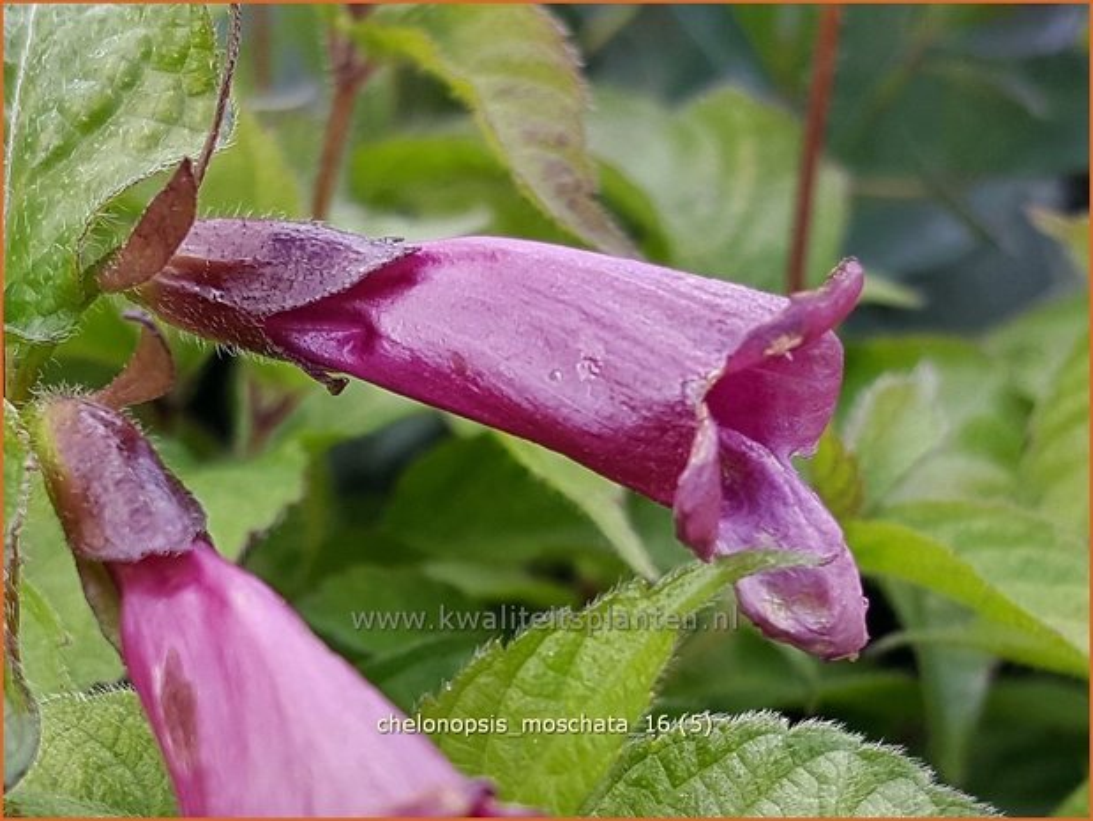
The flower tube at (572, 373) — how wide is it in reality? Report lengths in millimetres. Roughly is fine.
about 11 mm
